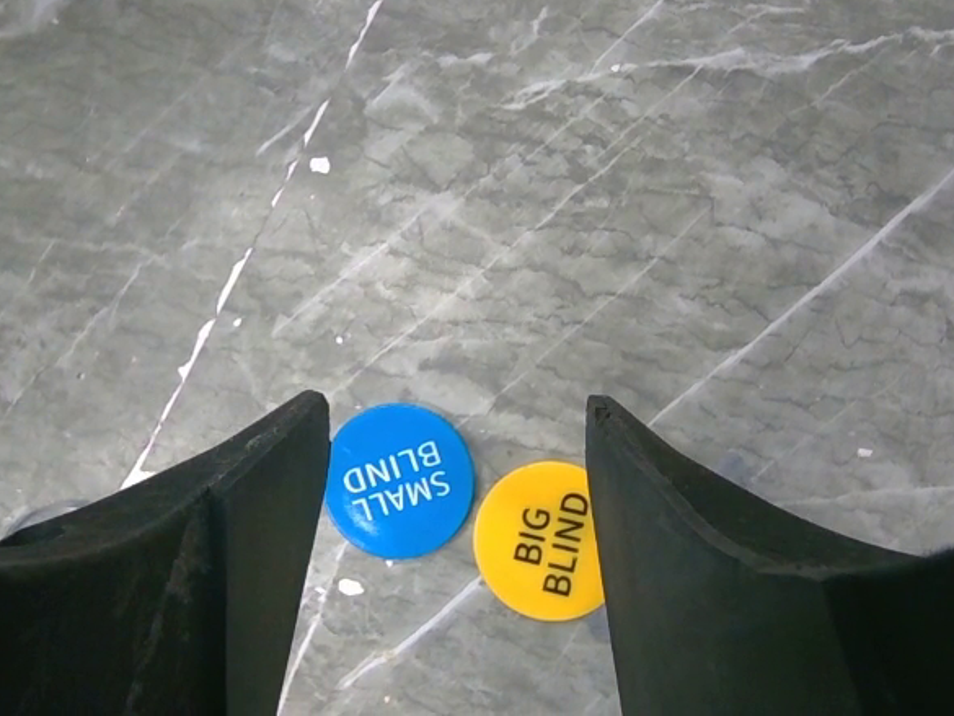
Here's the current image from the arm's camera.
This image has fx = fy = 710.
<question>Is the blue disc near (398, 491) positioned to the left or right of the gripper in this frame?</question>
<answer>left</answer>
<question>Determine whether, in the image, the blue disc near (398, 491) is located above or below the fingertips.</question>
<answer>below</answer>
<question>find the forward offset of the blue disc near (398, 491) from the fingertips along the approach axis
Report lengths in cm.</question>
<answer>2.3</answer>
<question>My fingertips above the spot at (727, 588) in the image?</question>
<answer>yes</answer>
